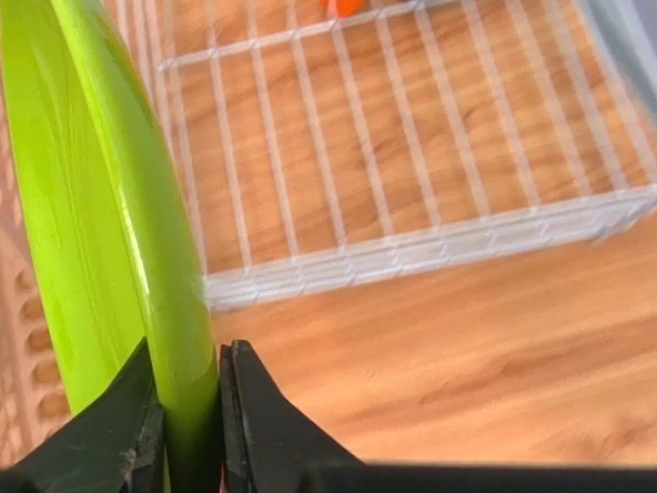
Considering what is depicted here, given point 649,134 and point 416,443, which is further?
point 649,134

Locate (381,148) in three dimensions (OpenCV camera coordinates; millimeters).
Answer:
(33, -67, 509)

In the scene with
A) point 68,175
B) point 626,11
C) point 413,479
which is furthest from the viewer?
point 626,11

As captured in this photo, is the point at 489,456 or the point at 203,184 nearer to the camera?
the point at 489,456

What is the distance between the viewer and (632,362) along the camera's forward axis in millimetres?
450

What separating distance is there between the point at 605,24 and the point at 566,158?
0.11 meters

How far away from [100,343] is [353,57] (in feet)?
1.26

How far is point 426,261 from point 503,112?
124 mm

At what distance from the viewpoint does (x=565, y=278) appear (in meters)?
0.47

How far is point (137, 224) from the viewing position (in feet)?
0.33

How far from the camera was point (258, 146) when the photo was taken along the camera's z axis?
20.22 inches

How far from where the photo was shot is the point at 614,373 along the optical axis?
1.469 feet

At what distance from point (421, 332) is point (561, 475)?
428 millimetres

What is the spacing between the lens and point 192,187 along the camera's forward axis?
0.50 m

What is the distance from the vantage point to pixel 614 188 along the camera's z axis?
490 mm

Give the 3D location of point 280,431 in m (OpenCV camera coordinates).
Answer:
(-0.007, 0.024, 0.093)

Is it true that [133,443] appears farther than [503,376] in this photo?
No

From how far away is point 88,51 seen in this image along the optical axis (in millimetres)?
110

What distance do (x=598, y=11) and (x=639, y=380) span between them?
259mm

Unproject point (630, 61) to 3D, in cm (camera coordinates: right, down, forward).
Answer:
(19.8, -12.3, 52.6)

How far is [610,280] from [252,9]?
1.049 ft

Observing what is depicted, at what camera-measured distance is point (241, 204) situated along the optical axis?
1.628ft

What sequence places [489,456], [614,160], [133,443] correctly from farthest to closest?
[614,160]
[489,456]
[133,443]
